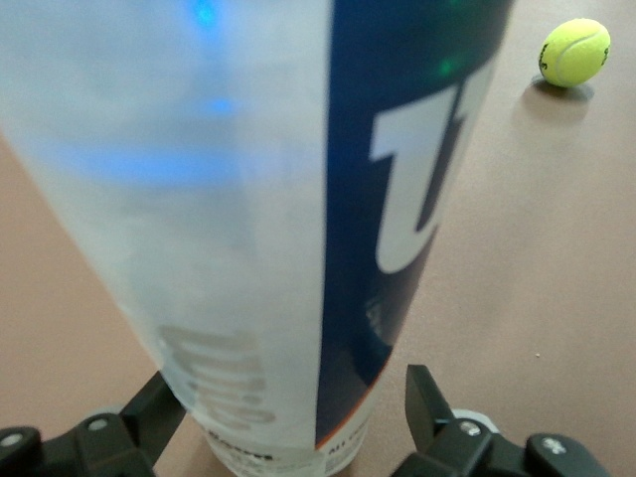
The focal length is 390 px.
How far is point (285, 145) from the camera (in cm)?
6.2
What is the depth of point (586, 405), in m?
0.203
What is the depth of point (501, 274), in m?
0.260
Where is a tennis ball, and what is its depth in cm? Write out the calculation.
Pixel: (574, 52)
Edges: (553, 31), (595, 74)
Span in the image = √((595 − 553)² + (74 − 31)²) = 60 px
True span ≈ 6.6 cm
Depth = focal length × true span / span in the image = 390 × 6.6 / 60 = 42.9 cm
